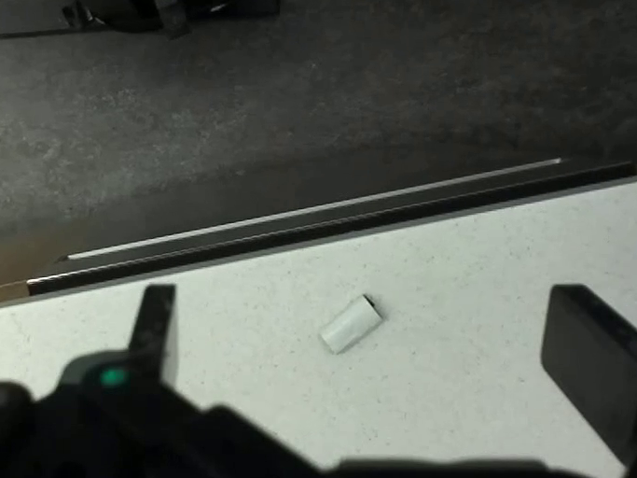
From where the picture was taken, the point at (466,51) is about 155cm away.
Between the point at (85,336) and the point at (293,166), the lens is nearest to the point at (85,336).
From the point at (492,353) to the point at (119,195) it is 108cm.
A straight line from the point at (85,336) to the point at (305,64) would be 105cm long.
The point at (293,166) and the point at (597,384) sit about 140cm from each other.
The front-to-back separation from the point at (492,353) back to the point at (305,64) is 87cm.
